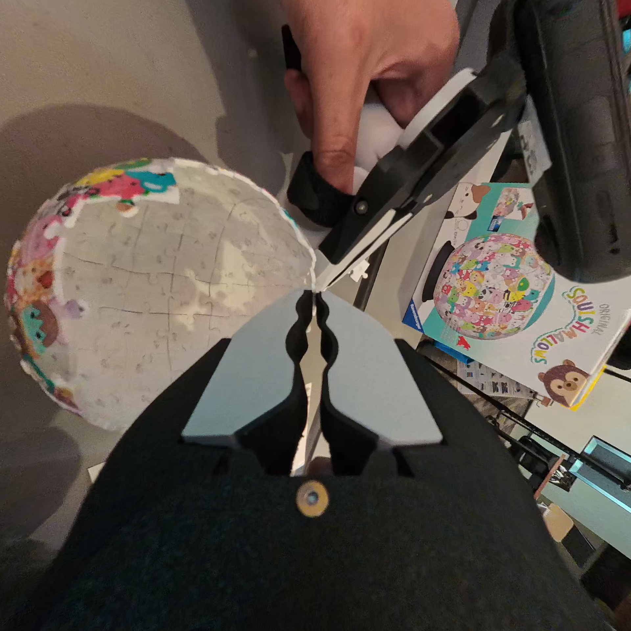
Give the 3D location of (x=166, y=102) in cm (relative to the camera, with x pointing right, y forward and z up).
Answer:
(-8.5, 15.2, 12.2)

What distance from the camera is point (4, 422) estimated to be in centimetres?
16.6

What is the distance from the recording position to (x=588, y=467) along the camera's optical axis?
118.9 centimetres

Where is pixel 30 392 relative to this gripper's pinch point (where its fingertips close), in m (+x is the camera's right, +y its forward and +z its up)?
(-0.180, 0.025, -0.059)

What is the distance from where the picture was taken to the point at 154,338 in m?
0.124

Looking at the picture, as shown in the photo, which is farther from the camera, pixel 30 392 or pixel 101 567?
pixel 30 392

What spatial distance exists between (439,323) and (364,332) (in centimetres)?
27.8

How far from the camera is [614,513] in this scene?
3.734 metres

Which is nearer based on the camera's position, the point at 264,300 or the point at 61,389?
the point at 61,389

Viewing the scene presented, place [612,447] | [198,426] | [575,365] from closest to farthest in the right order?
[198,426] → [575,365] → [612,447]

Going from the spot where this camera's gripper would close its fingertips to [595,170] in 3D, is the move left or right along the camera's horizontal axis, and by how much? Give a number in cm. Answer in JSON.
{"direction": "right", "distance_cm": 10.5}

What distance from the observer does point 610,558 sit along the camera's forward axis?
12.575 feet

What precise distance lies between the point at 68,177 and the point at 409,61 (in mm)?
179

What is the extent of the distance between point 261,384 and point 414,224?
0.301 m

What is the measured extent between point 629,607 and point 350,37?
269.52 inches

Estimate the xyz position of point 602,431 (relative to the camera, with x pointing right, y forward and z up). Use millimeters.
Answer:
(3964, 3656, -1600)

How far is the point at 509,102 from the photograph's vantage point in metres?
0.104

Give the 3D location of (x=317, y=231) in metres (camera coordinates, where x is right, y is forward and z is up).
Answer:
(0.001, 0.157, 0.050)

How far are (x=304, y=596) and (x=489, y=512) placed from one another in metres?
0.037

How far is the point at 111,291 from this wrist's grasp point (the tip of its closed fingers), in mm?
87

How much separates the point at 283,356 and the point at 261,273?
81 millimetres

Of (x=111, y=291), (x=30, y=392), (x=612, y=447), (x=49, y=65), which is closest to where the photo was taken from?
(x=111, y=291)

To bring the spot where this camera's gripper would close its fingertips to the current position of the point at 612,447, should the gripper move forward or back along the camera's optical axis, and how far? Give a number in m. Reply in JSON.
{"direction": "forward", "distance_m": 0.966}

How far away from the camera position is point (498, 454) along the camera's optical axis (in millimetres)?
60

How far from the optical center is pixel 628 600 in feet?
11.887

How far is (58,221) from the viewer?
0.076m

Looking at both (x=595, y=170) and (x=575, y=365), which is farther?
(x=575, y=365)
